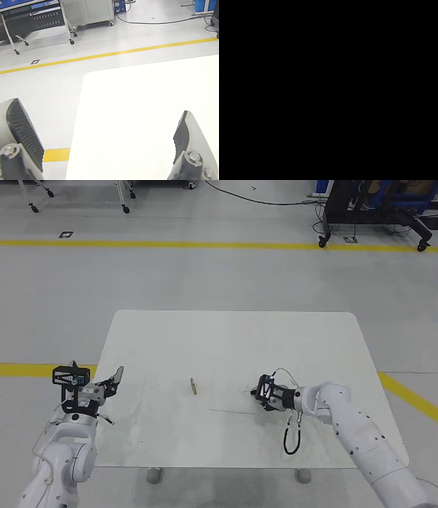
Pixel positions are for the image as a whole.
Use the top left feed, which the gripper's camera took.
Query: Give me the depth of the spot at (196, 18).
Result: The camera is 281 cm from the spot at (196, 18).
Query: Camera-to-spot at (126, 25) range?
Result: Looks like 307 cm.
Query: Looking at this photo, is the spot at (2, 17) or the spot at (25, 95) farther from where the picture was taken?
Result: The spot at (2, 17) is the farther one.
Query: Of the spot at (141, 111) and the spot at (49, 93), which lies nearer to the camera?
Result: Going with the spot at (141, 111).
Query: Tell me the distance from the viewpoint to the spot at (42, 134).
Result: It's about 129 cm away.
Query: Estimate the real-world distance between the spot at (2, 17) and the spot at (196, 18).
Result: 328 cm or so.
